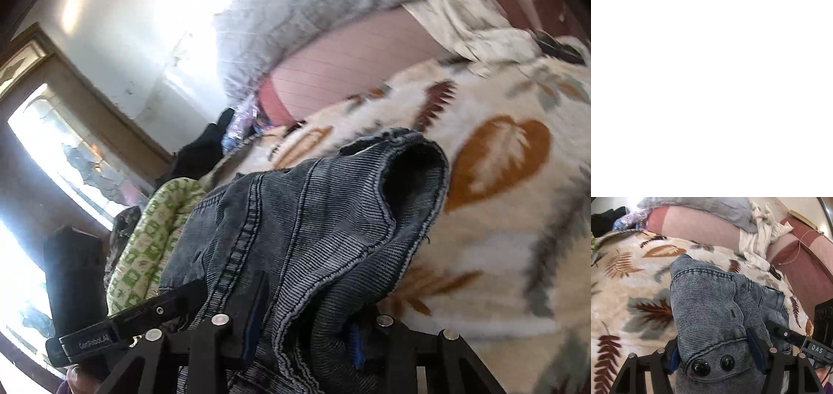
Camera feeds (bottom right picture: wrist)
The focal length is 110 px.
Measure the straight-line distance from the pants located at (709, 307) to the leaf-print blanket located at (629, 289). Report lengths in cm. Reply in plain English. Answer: Going straight from the pants located at (709, 307) to the leaf-print blanket located at (629, 289) covers 23.0cm.
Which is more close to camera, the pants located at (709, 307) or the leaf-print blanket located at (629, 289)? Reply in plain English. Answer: Between the pants located at (709, 307) and the leaf-print blanket located at (629, 289), the one more in the foreground is the pants.
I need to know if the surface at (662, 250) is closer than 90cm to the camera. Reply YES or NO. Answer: YES
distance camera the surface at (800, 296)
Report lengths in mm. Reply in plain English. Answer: The distance between the lens and the surface at (800, 296) is 552mm.
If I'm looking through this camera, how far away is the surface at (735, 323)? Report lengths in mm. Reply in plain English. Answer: The surface at (735, 323) sits 107mm from the camera.
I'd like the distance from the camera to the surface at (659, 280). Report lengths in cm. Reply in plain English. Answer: The z-distance from the camera to the surface at (659, 280) is 26.3cm.
